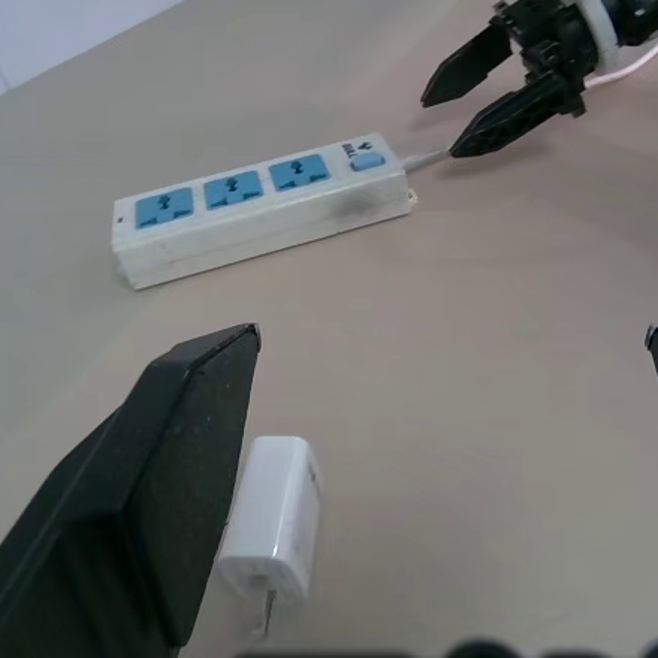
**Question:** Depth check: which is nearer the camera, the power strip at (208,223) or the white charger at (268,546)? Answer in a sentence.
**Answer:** Of the power strip at (208,223) and the white charger at (268,546), the camera is closer to the white charger.

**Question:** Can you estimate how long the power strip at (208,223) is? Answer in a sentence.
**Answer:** The actual length of the power strip at (208,223) is close to 0.164 metres.

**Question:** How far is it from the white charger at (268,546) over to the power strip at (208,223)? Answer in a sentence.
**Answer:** The segment joining the white charger at (268,546) and the power strip at (208,223) has a length of 0.191 metres.

